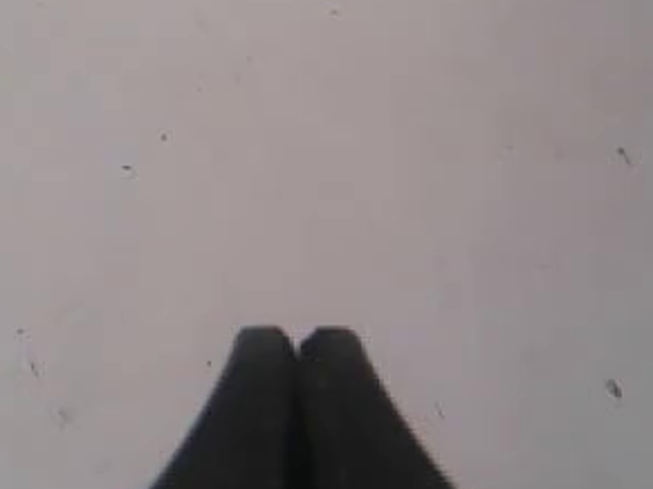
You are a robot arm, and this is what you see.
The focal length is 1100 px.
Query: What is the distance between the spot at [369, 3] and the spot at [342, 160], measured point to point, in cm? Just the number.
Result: 7.7
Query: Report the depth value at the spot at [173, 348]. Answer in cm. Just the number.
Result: 27.2
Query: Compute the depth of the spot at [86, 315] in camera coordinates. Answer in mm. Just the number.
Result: 280
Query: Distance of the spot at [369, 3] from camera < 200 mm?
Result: no
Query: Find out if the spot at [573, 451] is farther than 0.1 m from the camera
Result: yes
